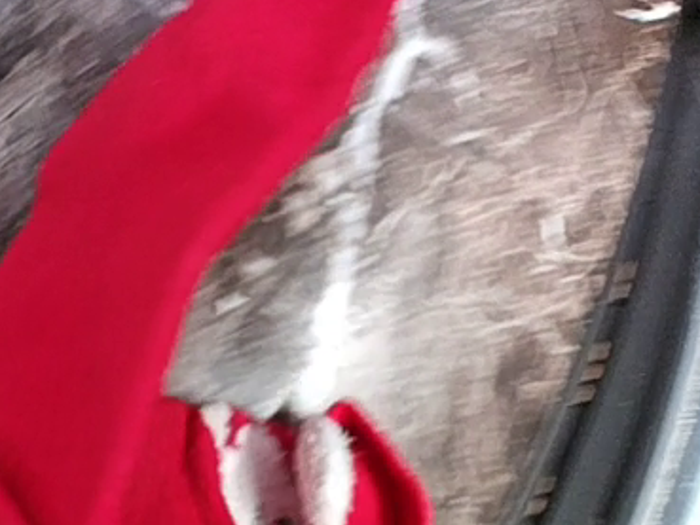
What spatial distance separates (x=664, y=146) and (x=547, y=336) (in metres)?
0.12

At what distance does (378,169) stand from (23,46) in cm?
9.8

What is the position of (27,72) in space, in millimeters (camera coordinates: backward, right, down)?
(-138, -75, -47)

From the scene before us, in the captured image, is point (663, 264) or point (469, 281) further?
point (663, 264)

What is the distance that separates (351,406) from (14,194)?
0.292 ft

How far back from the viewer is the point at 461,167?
195 millimetres

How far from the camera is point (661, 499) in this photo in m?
0.21

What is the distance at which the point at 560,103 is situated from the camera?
22.8 centimetres

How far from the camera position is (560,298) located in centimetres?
20.3

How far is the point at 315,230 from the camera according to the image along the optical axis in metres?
0.17

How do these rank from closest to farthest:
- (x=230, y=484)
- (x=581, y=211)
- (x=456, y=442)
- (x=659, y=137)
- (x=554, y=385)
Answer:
(x=230, y=484) → (x=456, y=442) → (x=554, y=385) → (x=581, y=211) → (x=659, y=137)

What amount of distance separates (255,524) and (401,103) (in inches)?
4.88

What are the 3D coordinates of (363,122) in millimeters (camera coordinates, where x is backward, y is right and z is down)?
(-181, 4, -39)

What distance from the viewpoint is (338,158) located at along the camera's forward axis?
17.4 centimetres

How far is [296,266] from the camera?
16.0 cm

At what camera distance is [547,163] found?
215mm

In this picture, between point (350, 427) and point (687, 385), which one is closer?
point (350, 427)

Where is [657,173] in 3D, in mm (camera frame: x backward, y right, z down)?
(-251, 128, -39)

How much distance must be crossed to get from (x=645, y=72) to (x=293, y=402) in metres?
0.22

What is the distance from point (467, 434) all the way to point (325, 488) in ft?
0.21

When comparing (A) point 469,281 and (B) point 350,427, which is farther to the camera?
(A) point 469,281

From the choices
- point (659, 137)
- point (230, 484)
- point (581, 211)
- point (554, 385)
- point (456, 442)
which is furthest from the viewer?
point (659, 137)

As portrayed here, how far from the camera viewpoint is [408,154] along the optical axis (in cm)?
18.6
